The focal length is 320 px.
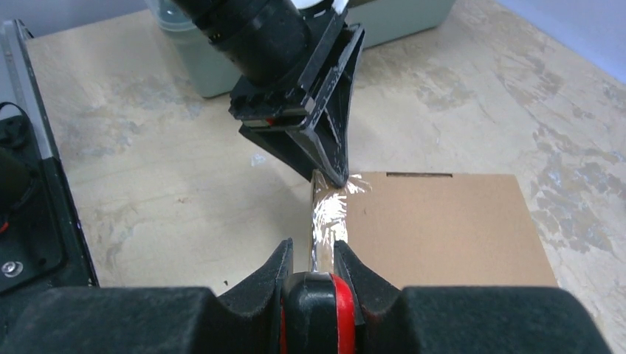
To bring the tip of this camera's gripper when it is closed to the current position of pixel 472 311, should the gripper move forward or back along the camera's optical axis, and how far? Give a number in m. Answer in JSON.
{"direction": "back", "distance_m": 0.116}

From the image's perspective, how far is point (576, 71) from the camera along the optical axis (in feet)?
1.55

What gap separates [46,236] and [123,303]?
34.0 cm

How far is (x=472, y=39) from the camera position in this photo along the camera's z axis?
0.50 meters

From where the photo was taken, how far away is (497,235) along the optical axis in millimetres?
251

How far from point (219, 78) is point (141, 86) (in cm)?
11.4

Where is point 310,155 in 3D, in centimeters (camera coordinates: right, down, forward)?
(-0.6, -1.8, 23.4)

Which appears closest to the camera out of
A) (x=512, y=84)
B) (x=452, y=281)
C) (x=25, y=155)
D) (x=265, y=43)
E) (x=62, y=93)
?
(x=265, y=43)

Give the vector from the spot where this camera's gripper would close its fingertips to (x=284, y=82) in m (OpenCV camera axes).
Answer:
(-0.020, -0.089, 0.056)

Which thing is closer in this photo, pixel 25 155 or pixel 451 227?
pixel 451 227

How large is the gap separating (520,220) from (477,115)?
0.20m

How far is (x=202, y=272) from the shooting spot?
287 millimetres

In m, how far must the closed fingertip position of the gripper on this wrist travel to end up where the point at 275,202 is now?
0.18

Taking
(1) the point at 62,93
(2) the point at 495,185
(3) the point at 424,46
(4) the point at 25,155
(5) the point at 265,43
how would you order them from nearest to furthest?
(5) the point at 265,43 < (2) the point at 495,185 < (4) the point at 25,155 < (1) the point at 62,93 < (3) the point at 424,46

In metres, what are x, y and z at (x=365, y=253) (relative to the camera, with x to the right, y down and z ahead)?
(0.035, 0.053, 0.237)

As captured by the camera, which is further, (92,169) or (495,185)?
(92,169)

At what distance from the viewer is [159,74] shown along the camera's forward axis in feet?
1.36

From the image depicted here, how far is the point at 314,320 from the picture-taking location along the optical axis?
74 mm

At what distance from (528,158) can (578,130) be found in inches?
3.94

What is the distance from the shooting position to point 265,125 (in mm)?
224

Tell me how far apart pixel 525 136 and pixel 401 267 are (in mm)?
284

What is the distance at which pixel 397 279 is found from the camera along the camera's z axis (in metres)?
0.23

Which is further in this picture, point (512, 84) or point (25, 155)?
point (512, 84)

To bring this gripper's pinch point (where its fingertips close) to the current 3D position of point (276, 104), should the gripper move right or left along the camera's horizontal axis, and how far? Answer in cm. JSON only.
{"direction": "left", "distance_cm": 2.5}

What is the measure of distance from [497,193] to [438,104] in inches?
7.22

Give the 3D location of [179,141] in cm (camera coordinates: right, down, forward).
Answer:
(-15.7, -4.4, 36.0)

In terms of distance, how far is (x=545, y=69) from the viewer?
1.547ft
